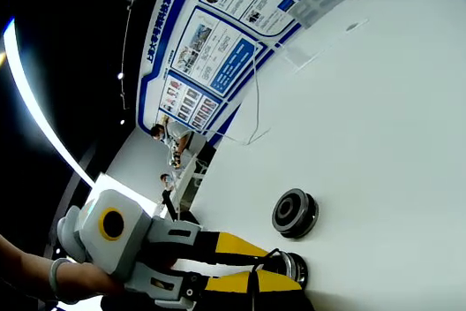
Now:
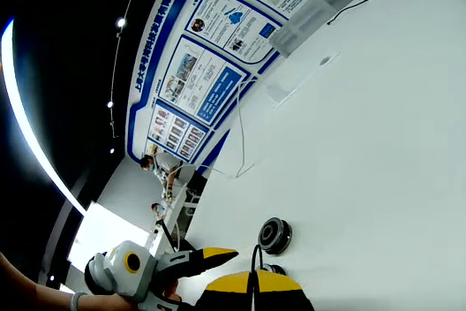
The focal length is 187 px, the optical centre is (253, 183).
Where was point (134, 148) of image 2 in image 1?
[145, 119]
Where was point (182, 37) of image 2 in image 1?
[196, 8]
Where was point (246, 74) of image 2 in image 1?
[263, 47]
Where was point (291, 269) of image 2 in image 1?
[311, 258]
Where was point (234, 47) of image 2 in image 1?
[250, 19]
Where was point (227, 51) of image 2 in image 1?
[243, 23]
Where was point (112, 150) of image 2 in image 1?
[122, 121]
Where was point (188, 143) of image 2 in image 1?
[200, 114]
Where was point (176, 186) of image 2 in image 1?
[186, 156]
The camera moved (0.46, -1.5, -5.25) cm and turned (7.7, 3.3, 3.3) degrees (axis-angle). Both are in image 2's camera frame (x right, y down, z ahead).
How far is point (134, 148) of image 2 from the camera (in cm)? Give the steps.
In image 1: (145, 119)
Lens distortion: too large to triangulate
Estimated depth: about 379.0 cm
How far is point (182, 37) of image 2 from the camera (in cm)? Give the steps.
In image 1: (196, 8)
Lens distortion: too large to triangulate
Estimated depth: about 167.8 cm
